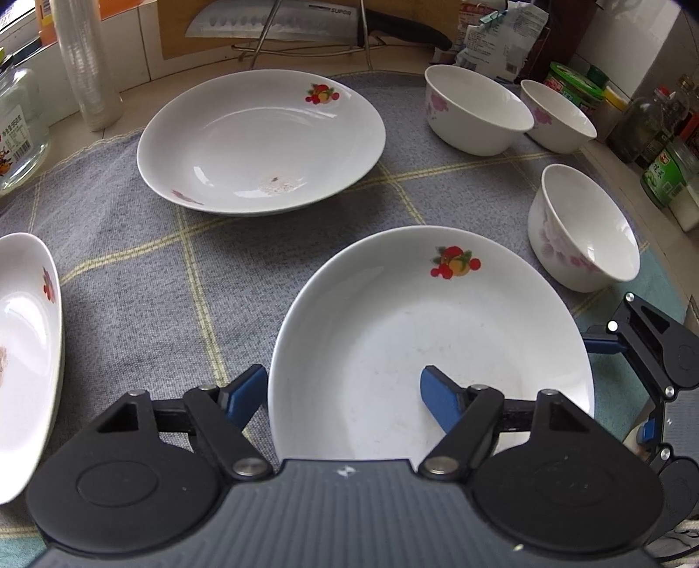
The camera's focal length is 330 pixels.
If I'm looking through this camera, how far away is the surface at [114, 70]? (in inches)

9.5 inches

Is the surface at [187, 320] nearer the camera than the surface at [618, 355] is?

Yes

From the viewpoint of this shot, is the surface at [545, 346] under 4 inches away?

No

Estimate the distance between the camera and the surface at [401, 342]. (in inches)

6.9 inches

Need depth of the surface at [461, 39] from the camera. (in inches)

13.6 inches

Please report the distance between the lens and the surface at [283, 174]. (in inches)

8.6 inches

